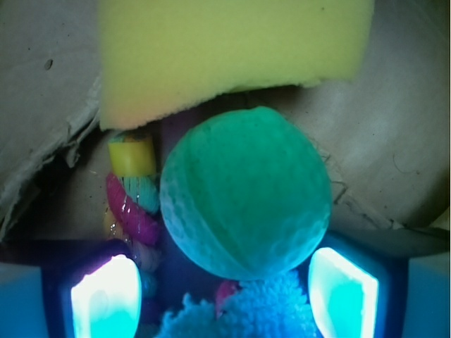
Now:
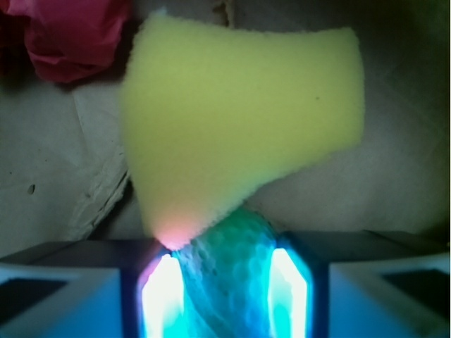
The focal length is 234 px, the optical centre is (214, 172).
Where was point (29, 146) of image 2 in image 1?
[50, 23]
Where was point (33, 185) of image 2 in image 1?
[50, 60]
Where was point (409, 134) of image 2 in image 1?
[414, 46]
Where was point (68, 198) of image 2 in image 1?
[84, 74]
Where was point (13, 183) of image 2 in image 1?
[31, 58]
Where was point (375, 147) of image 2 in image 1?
[384, 52]
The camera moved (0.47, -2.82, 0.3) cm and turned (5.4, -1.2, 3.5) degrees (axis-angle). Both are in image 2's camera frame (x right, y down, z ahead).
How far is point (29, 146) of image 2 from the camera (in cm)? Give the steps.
Same point in image 1: (50, 23)
Lens distortion: too large to triangulate
Depth ≈ 6.6 cm
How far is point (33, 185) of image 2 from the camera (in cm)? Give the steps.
Same point in image 1: (50, 60)
Lens distortion: too large to triangulate
Depth ≈ 6.6 cm
